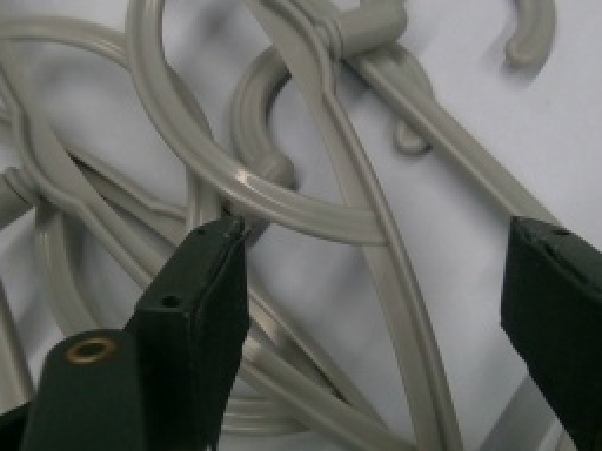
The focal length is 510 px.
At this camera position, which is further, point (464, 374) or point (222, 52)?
point (222, 52)

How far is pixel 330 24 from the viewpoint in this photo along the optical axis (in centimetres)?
15.5

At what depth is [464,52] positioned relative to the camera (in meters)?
0.17

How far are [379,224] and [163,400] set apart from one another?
0.246 feet

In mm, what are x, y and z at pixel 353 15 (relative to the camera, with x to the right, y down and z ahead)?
(16, -65, 156)

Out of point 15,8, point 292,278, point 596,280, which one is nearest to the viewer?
point 596,280

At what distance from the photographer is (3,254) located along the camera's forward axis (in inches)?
6.58

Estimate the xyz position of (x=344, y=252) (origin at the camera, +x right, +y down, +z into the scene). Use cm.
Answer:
(1.3, 0.8, 15.1)

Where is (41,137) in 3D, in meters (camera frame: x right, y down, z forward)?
(-0.078, -0.027, 0.156)

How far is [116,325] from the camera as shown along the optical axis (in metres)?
0.15

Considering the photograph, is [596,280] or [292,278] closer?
[596,280]

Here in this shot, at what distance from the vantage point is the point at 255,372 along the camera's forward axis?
0.13m

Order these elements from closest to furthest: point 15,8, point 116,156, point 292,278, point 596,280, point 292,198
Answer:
point 596,280 → point 292,198 → point 292,278 → point 116,156 → point 15,8

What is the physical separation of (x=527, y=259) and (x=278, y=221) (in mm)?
63

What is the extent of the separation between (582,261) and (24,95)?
0.529 feet

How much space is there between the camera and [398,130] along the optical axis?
0.16 m

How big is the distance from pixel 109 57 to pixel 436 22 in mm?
109

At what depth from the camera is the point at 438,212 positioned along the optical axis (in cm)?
15.1

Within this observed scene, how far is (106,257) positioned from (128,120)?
0.05 m

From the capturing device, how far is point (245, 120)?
16.3cm

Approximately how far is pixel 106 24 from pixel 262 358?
0.14 m

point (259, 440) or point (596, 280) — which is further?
point (259, 440)

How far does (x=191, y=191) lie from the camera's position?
0.15m
